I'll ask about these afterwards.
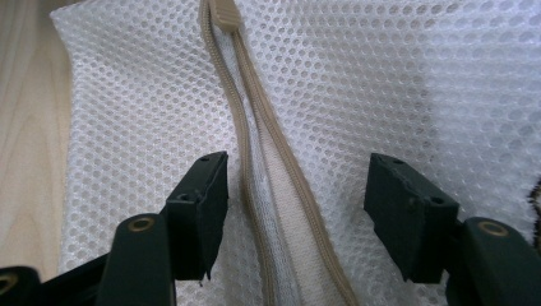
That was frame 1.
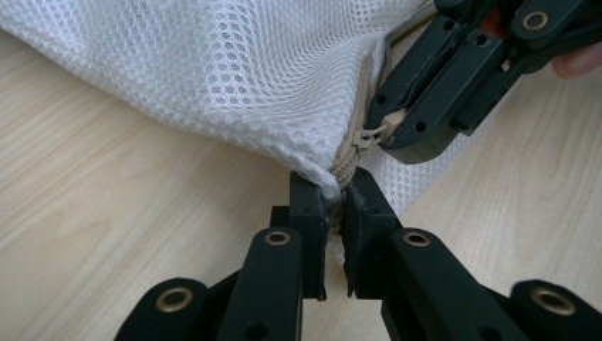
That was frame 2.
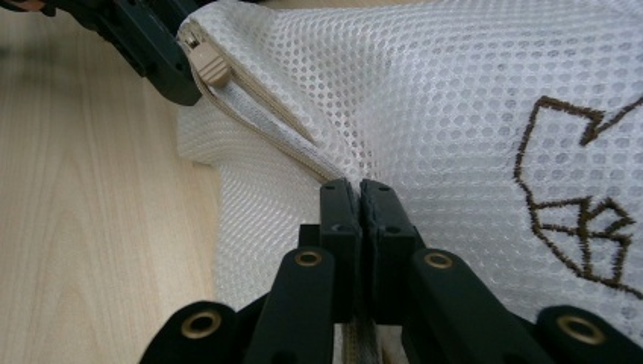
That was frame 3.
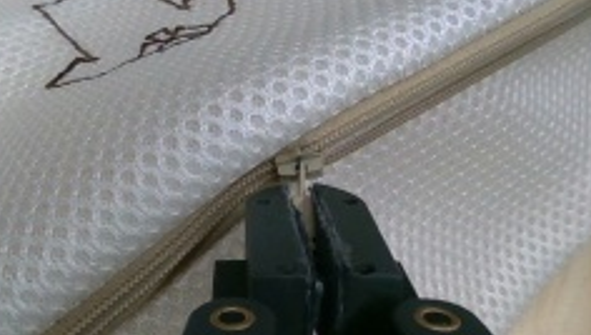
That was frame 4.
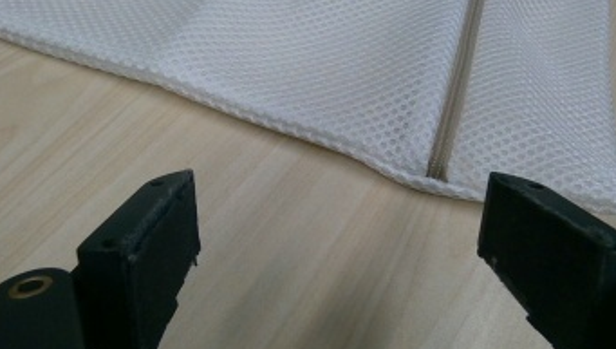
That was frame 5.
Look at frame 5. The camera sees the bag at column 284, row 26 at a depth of 195 millimetres.
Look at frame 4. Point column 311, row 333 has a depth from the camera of 78 millimetres.
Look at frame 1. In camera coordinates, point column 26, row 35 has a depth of 141 millimetres.
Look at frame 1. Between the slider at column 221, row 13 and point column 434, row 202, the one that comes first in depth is point column 434, row 202.
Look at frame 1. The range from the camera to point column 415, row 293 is 78 millimetres.
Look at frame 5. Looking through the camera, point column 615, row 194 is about 159 millimetres away.
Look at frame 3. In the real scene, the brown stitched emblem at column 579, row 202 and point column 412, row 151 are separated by 42 millimetres, point to point.
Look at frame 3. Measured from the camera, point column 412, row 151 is 94 millimetres away.
